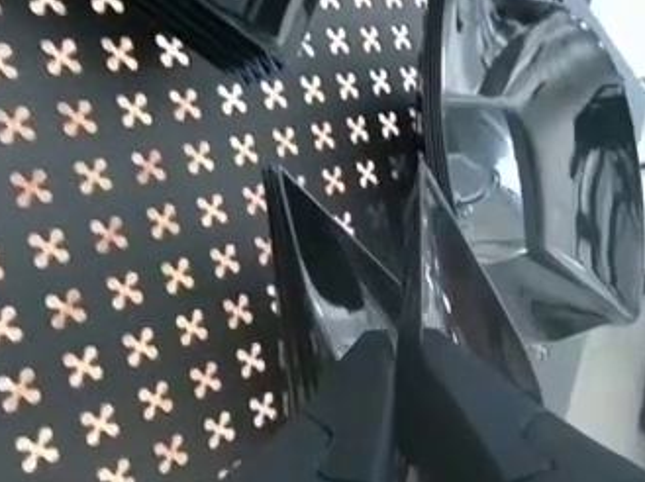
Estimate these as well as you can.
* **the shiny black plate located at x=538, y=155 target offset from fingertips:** 1.6 in right, 0.8 in up, 2.7 in forward.
